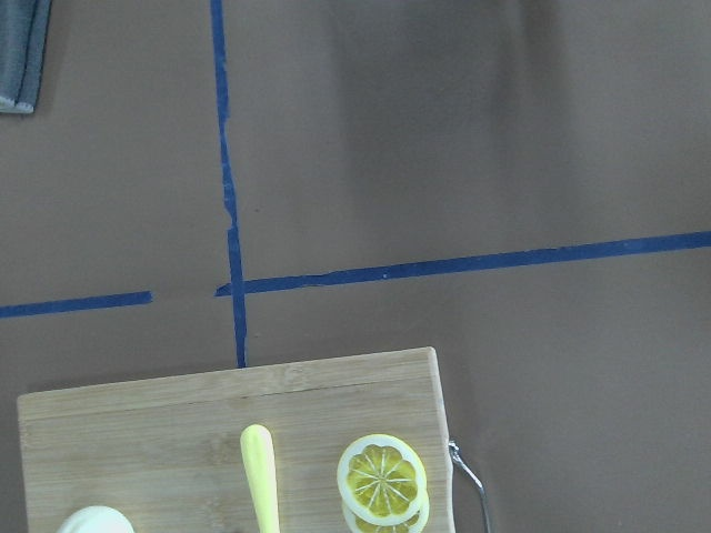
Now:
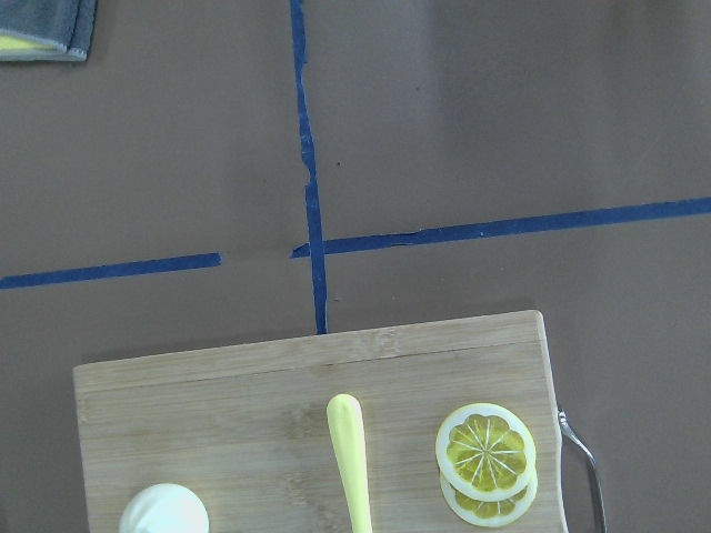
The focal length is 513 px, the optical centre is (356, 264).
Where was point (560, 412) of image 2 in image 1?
[450, 442]
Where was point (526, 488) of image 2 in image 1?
[417, 513]
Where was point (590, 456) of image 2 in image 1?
[478, 484]
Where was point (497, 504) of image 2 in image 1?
[392, 528]
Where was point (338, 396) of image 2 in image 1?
[250, 427]
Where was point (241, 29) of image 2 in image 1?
[172, 85]
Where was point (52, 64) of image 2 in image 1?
[3, 116]
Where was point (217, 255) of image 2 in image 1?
[148, 293]
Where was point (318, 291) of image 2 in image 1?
[239, 328]
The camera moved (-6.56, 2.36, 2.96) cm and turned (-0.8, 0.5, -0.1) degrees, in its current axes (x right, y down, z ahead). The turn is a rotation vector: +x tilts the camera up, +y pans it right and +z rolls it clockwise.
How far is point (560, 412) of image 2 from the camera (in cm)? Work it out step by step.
In image 1: (450, 442)
Lens distortion: small
Corrected for the turn = (450, 442) rotated by (0.8, -0.5, 0.1) degrees = (445, 434)
Disparity in x = 445 - 560 = -115 px
Pixels from centre = 445 - 356 = 89 px
Depth = (focal length * move right - pixels from centre * move ahead) / disparity = (513 * (-6.56) - 89 * 2.96) / (-115) = (-3365.28 - 263.44) / (-115) = -3628.72 / (-115) = 31.6 cm
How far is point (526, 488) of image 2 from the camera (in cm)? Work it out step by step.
In image 1: (417, 513)
Lens distortion: small
Corrected for the turn = (417, 513) rotated by (0.8, -0.5, 0.1) degrees = (412, 504)
Disparity in x = 412 - 526 = -114 px
Pixels from centre = 412 - 356 = 56 px
Depth = (focal length * move right - pixels from centre * move ahead) / disparity = (513 * (-6.56) - 56 * 2.96) / (-114) = (-3365.28 - 165.76) / (-114) = -3531.04 / (-114) = 31.0 cm
